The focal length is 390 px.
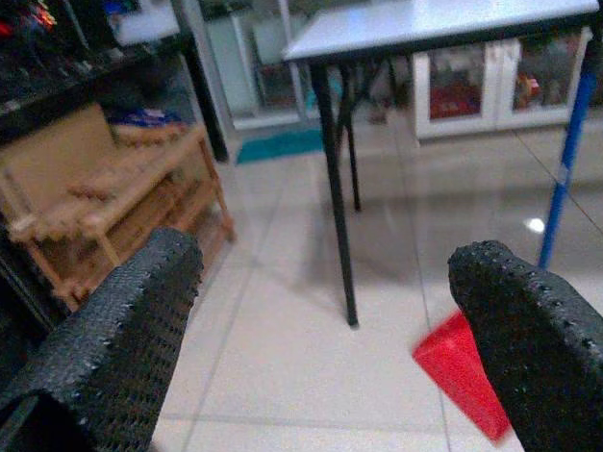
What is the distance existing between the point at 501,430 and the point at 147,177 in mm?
991

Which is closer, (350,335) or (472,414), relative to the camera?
(472,414)

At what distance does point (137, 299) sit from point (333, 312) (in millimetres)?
1086

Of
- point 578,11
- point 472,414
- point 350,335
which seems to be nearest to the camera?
point 578,11

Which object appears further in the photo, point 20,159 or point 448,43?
point 20,159

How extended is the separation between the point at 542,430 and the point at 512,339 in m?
0.016

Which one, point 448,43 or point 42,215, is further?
point 42,215

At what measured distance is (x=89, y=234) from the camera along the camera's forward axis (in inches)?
33.34

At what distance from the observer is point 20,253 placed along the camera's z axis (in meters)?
0.947

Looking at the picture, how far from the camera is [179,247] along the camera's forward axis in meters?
0.089

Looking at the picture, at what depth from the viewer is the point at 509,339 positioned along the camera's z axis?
0.078m

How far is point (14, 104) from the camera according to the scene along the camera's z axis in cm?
96.3

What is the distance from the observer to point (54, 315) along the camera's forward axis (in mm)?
1012

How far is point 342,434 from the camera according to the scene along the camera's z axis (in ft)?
2.746

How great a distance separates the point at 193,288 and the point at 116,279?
0.027 m

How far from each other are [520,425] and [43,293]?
1.159 m

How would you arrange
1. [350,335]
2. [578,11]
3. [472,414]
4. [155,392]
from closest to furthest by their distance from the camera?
[155,392]
[578,11]
[472,414]
[350,335]

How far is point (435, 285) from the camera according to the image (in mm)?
1134

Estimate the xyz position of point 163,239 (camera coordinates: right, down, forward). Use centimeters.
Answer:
(-3.2, 0.3, 9.0)

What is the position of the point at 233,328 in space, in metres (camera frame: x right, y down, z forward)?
(-0.200, 0.299, 1.133)

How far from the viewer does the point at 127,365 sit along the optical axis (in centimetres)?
6.5

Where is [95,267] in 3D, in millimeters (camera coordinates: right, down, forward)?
(-572, 116, 1071)

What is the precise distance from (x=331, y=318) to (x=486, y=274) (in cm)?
104.6
